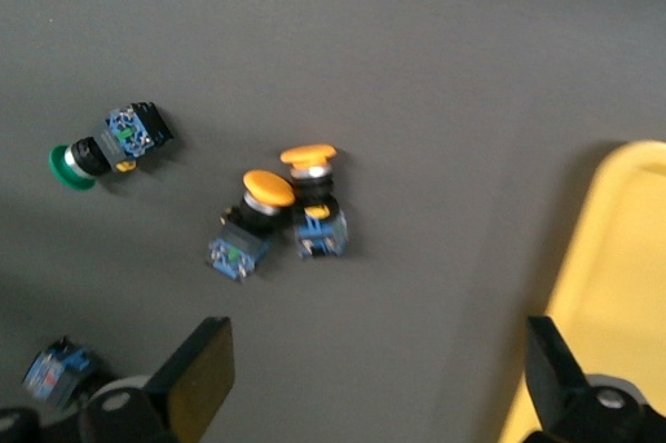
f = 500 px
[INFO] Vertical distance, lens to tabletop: 0.37 m
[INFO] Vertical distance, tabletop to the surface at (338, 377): 0.00 m
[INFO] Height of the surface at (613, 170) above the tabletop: 0.03 m
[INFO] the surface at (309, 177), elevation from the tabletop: 0.03 m
